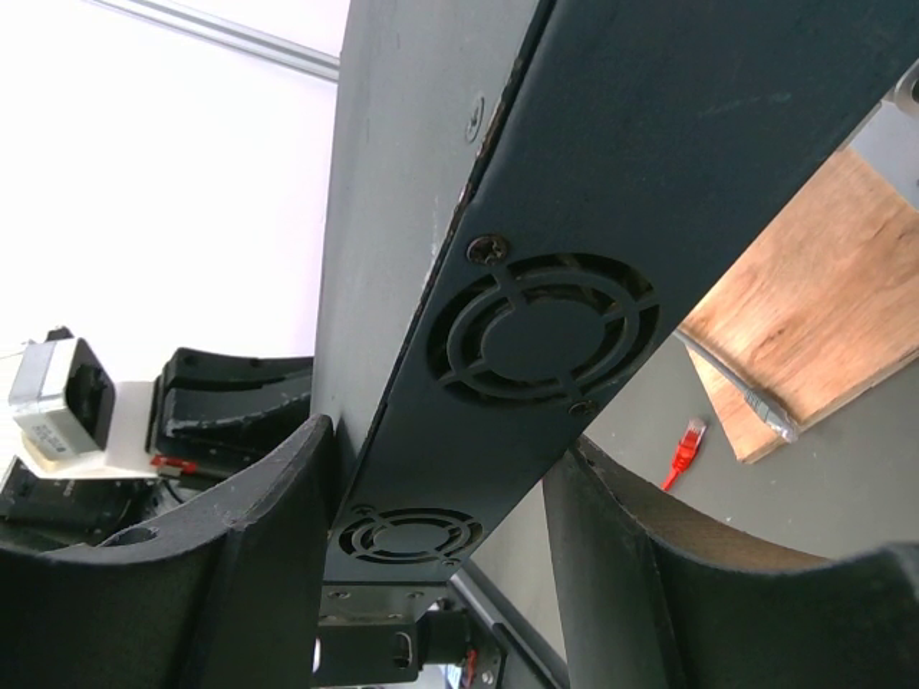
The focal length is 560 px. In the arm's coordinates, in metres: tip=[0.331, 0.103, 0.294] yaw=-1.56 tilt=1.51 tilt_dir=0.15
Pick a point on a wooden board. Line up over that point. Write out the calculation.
Wooden board: at (814, 312)
Spot straight below the gripper: (445, 425)
Error right in the image ≈ -0.041 m, ignoring height (the point only appears right of the landing spot because of the viewpoint)
Error up in the image ≈ 0.141 m
Image right, in the arm's axes = (cos(yaw), sin(yaw)) = (cos(-1.56), sin(-1.56)) = (0.011, -1.000)
Image up, in the arm's axes = (-sin(yaw), cos(yaw)) = (1.000, 0.011)
Move = error right · image right + error up · image up = -0.041 · (0.011, -1.000) + 0.141 · (1.000, 0.011) = (0.141, 0.043) m
New position = tip + move = (0.331, 0.103) + (0.141, 0.043) = (0.472, 0.146) m
Length of the move = √(0.141² + 0.043²) = 0.147 m
Lined up before moving (within 0.02 m)? 0.147 ≥ 0.02, so no
